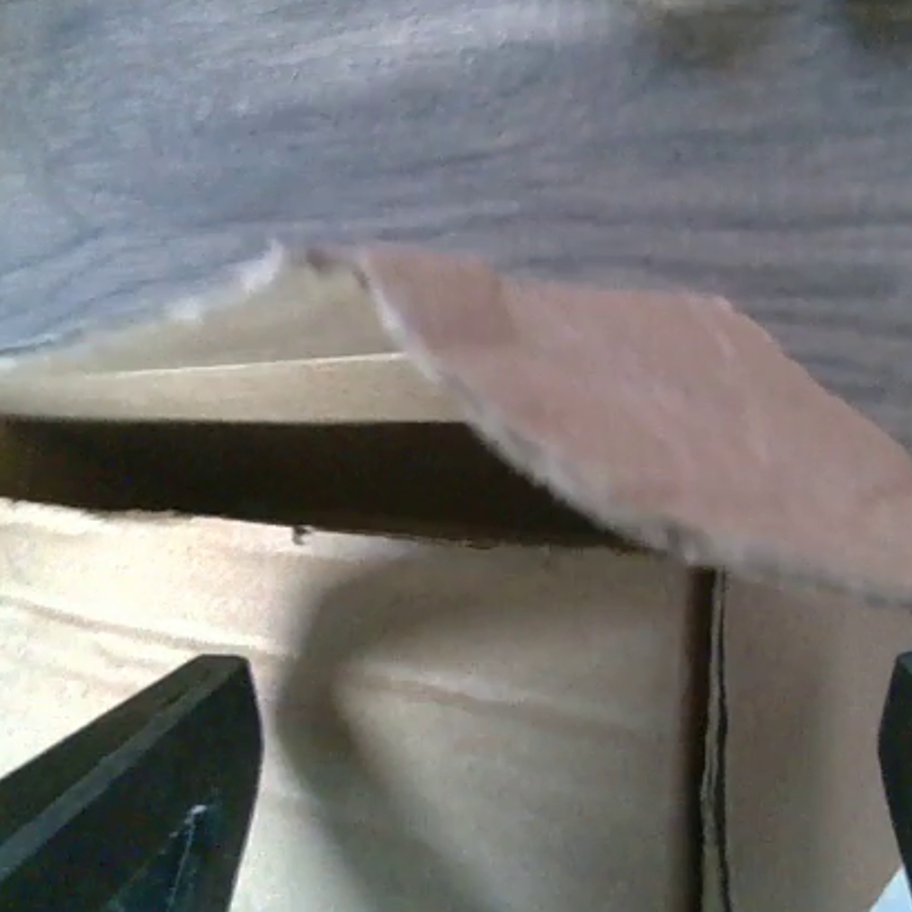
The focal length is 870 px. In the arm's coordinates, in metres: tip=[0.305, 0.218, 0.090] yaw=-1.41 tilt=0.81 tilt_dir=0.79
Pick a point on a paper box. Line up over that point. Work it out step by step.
Paper box: at (539, 719)
Going straight down, the gripper lands at: (570, 709)
Offset right in the image ≈ 0.007 m (measured in the arm's xy plane; from this camera angle, the point appears left of the landing spot)
Offset up in the image ≈ 0.002 m
Image right, in the arm's axes = (cos(yaw), sin(yaw)) = (cos(-1.41), sin(-1.41)) = (0.160, -0.987)
Image up, in the arm's axes = (-sin(yaw), cos(yaw)) = (0.987, 0.160)
Move = offset right × image right + offset up × image up = 0.007 × (0.160, -0.987) + 0.002 × (0.987, 0.160) = (0.003, -0.007) m
Target = tip + move = (0.305, 0.218) + (0.003, -0.007) = (0.308, 0.211) m
Distance to move = √(0.003² + (-0.007)²) = 0.008 m
Already lined up (within 0.02 m)? 0.008 < 0.02, so yes
